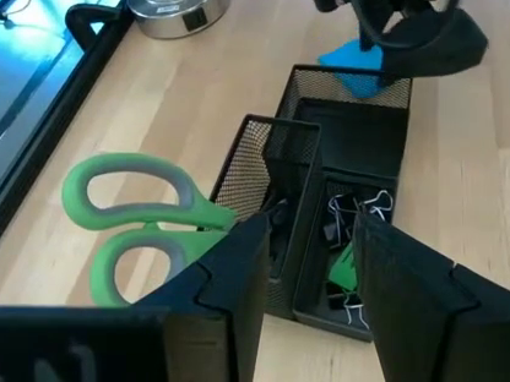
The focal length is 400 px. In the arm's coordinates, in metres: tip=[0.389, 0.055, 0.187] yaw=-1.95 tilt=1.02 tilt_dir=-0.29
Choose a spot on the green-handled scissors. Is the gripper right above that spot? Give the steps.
Green-handled scissors: at (185, 245)
Spot straight below the gripper: (326, 374)
Error right in the picture ~ -0.061 m
Error up in the picture ~ 0.037 m
Picture right, in the arm's axes = (cos(yaw), sin(yaw)) = (cos(-1.95), sin(-1.95)) = (-0.370, -0.929)
Picture up, in the arm's axes = (-sin(yaw), cos(yaw)) = (0.929, -0.370)
Move = error right * picture right + error up * picture up = -0.061 * (-0.370, -0.929) + 0.037 * (0.929, -0.370) = (0.057, 0.043) m
Target = tip + move = (0.389, 0.055) + (0.057, 0.043) = (0.446, 0.098) m
Length of the move = sqrt(0.057**2 + 0.043**2) = 0.071 m
Lined up (within 0.02 m)? 0.071 >= 0.02, so no
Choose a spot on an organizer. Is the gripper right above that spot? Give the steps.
Organizer: at (270, 174)
Spot straight below the gripper: (326, 374)
Error right in the picture ~ -0.028 m
Error up in the picture ~ 0.125 m
Picture right, in the arm's axes = (cos(yaw), sin(yaw)) = (cos(-1.95), sin(-1.95)) = (-0.370, -0.929)
Picture up, in the arm's axes = (-sin(yaw), cos(yaw)) = (0.929, -0.370)
Move = error right * picture right + error up * picture up = -0.028 * (-0.370, -0.929) + 0.125 * (0.929, -0.370) = (0.126, -0.020) m
Target = tip + move = (0.389, 0.055) + (0.126, -0.020) = (0.515, 0.035) m
Length of the move = sqrt(0.126**2 + (-0.020)**2) = 0.128 m
Lined up (within 0.02 m)? 0.128 >= 0.02, so no
